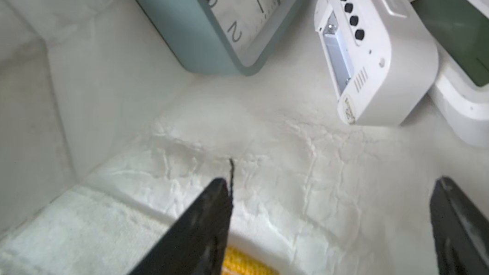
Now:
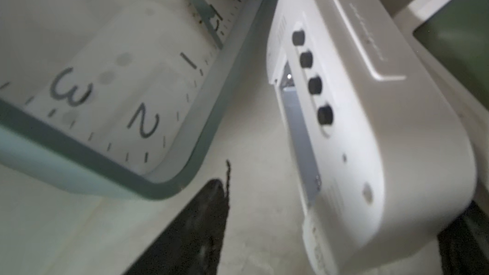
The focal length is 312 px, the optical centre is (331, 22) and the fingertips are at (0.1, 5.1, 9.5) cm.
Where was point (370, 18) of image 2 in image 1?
out of view
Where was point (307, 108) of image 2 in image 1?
[347, 34]
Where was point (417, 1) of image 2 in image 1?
out of view
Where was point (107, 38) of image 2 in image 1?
out of view
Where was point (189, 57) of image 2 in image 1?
[261, 4]
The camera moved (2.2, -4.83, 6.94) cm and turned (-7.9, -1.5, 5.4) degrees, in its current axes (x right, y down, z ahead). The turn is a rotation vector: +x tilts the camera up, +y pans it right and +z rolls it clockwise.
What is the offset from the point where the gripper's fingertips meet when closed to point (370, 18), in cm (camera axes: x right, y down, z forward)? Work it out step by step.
Match in image 1: out of view, so can't triangulate
Estimated depth ≈ 9.8 cm
Right of the camera = (x - centre x) * depth / focal length = (370 - 331) * 9.8 / 312 = 1.2 cm
Down from the camera = (y - centre y) * depth / focal length = (18 - 22) * 9.8 / 312 = -0.1 cm
Offset = (right, down, depth) - fingertips = (1.2, -0.1, 9.8) - (0.1, 5.1, 9.5) = (1.1, -5.2, 0.3) cm
If I closed now, would that point be between the fingertips? no
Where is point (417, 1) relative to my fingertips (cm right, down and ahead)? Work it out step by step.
Match in image 1: out of view, so can't triangulate
Estimated depth ≈ 10.4 cm
Right of the camera = (x - centre x) * depth / focal length = (417 - 331) * 10.4 / 312 = 2.9 cm
Down from the camera = (y - centre y) * depth / focal length = (1 - 22) * 10.4 / 312 = -0.7 cm
Offset = (right, down, depth) - fingertips = (2.9, -0.7, 10.4) - (0.1, 5.1, 9.5) = (2.8, -5.8, 0.9) cm
If I closed now, would that point be between the fingertips? no
